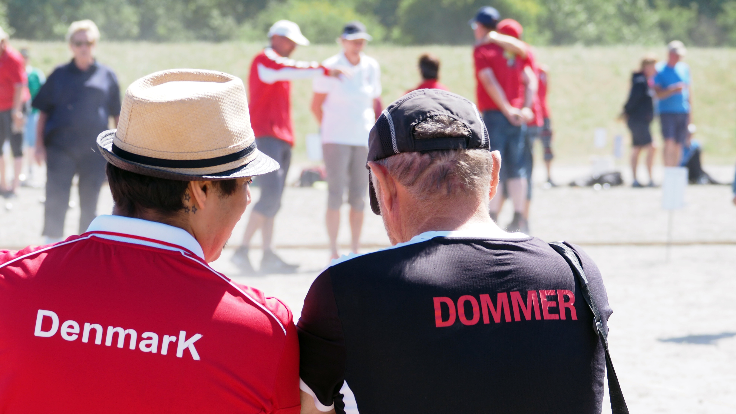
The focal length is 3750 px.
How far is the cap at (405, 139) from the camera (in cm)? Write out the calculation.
Edges: (368, 141), (487, 128)
Real span: about 17.6 cm
Span in the image = sqrt((487 - 368)^2 + (141 - 128)^2) = 120 px
Depth = focal length * real span / span in the image = 3750 * 17.6 / 120 = 550.0 cm
